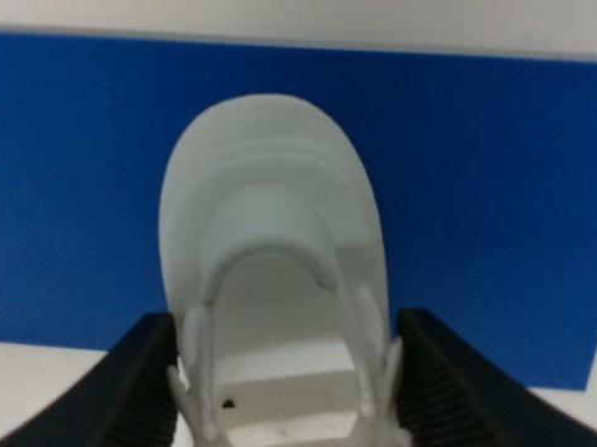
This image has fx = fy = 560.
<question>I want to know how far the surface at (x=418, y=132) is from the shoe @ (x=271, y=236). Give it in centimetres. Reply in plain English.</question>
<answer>5 cm</answer>
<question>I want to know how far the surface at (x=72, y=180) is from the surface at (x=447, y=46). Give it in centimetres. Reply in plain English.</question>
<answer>10 cm</answer>
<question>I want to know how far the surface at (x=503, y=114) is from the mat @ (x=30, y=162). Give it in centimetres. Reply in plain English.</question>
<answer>12 cm</answer>
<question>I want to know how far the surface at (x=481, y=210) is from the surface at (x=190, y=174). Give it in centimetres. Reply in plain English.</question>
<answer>8 cm</answer>
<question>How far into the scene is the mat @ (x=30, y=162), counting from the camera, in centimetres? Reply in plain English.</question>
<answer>Maybe 15 cm.</answer>
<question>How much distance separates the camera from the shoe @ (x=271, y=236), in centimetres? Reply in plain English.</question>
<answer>Its depth is about 12 cm.</answer>
